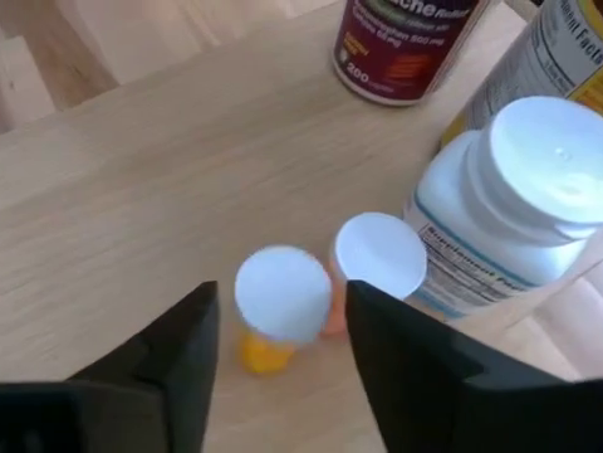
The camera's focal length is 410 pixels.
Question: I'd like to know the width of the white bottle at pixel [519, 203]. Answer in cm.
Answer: around 4.8cm

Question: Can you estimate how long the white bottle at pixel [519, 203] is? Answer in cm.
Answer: around 8.1cm

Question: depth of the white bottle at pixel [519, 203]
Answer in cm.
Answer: around 10.0cm

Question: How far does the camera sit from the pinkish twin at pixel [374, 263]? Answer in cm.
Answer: around 11.1cm

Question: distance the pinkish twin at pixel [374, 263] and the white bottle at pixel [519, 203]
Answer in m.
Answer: around 0.038m

